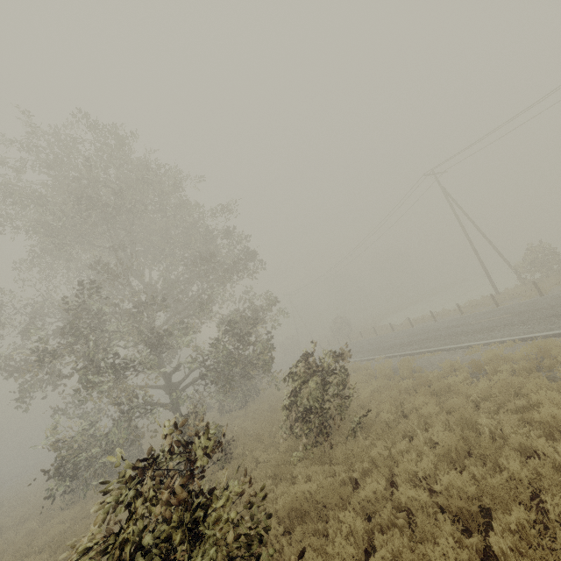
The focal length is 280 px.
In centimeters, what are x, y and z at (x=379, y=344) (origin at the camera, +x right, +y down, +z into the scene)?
(793, 513, 2234)

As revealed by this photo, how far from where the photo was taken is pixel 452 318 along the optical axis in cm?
2097

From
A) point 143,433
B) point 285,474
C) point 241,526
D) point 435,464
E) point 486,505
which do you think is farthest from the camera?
point 143,433

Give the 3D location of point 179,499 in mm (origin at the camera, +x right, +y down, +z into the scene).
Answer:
(-1201, 2593, 3326)

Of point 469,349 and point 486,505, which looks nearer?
point 486,505

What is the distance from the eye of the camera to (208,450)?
170 inches

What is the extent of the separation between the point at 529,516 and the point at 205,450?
16.9ft

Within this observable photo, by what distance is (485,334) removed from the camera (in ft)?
43.7

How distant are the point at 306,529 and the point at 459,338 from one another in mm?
12503

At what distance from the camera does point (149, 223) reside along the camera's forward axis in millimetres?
17109

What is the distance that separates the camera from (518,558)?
134 inches

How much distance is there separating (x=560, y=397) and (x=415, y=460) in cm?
331

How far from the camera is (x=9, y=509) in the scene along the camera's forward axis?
18922 mm

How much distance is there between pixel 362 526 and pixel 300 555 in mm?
1486

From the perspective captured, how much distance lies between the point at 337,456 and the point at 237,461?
4.58m

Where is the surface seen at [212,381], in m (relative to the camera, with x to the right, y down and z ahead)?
(-3.40, 5.07, 14.04)

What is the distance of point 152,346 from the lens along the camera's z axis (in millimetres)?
12875

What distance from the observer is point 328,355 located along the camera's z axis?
380 inches

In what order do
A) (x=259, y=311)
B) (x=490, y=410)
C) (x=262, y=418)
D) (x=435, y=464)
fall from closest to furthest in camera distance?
(x=435, y=464)
(x=490, y=410)
(x=262, y=418)
(x=259, y=311)

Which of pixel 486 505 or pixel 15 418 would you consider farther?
pixel 15 418

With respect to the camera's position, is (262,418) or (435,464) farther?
(262,418)

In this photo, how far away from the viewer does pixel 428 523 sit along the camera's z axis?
4953 mm
